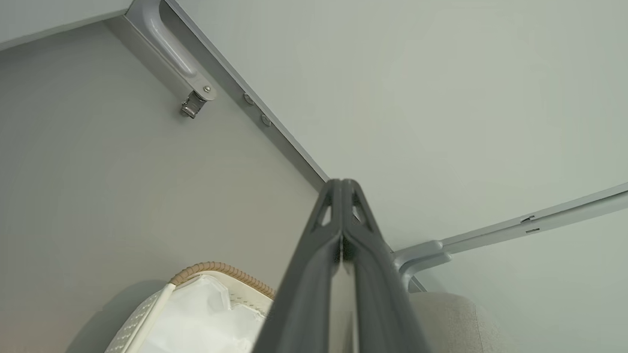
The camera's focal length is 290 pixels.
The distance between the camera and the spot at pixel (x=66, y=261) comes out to 15.9 inches.
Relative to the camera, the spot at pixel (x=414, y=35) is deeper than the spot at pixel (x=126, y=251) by 3.2 inches.
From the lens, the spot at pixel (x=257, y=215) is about 27.1 inches away.
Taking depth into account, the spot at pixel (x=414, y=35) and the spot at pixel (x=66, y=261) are 26.5 inches apart.
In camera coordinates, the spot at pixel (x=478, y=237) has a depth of 32.7 inches.
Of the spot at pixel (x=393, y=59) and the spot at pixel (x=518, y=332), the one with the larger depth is the spot at pixel (x=518, y=332).
